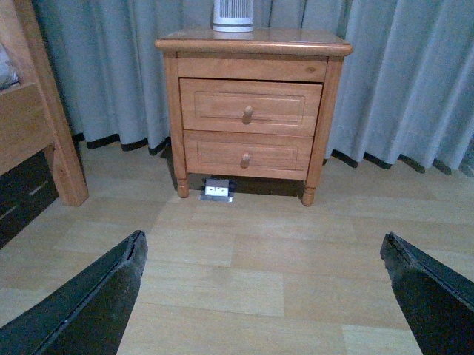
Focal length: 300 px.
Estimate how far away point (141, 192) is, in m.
1.030
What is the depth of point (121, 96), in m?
1.061
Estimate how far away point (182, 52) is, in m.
0.736
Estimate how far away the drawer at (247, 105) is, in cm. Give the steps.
Real size ≈ 36.4 cm
Opposite edges: (181, 102), (317, 110)
Size in pixels = √((317 − 181)² + (110 − 102)²) = 136 px
Distance from the camera = focal length × real size / size in pixels = 300 × 36.4 / 136 = 80.3 cm
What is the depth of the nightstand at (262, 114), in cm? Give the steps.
Real size ≈ 43.8 cm
Opposite edges: (169, 108), (331, 119)
Size in pixels = √((331 − 169)² + (119 − 108)²) = 162 px
Distance from the camera = focal length × real size / size in pixels = 300 × 43.8 / 162 = 81.1 cm
